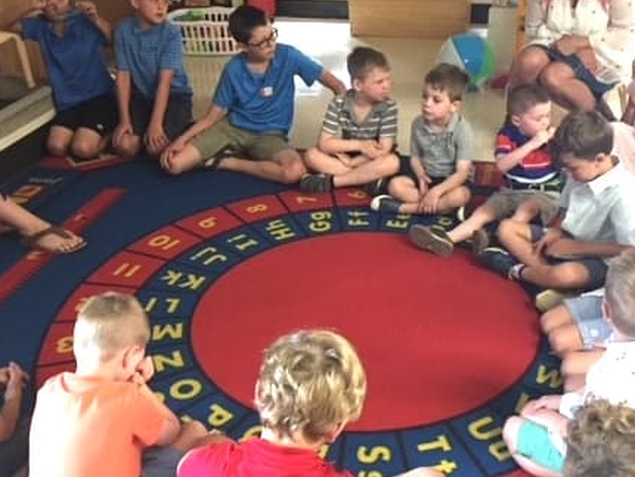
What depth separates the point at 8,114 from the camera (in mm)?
3525

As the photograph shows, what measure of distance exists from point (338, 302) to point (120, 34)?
5.98 feet

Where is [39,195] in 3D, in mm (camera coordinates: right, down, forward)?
(-1126, -175, 3299)

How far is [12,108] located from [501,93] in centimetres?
241

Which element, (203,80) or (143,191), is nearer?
(143,191)

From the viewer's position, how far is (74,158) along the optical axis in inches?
144

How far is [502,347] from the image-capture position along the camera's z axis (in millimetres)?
2311

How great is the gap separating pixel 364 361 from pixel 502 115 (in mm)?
2051

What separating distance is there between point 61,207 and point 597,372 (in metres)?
2.27

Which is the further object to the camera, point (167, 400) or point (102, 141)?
point (102, 141)

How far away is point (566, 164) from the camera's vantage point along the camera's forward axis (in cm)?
241

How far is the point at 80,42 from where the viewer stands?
365cm

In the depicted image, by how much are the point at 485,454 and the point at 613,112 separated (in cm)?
209

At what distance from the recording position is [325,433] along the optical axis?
1.33 m

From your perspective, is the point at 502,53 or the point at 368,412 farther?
the point at 502,53

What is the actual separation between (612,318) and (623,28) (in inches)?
82.6

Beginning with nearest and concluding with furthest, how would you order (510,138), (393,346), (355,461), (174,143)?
(355,461) < (393,346) < (510,138) < (174,143)

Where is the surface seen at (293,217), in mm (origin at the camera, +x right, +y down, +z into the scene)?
(-92, -79, 3052)

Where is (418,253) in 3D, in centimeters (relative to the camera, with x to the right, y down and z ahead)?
(35, 5, 280)

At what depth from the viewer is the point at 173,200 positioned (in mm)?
3227

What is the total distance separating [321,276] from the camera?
267 cm

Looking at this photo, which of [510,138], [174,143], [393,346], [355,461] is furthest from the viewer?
[174,143]

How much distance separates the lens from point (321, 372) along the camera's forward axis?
132 cm
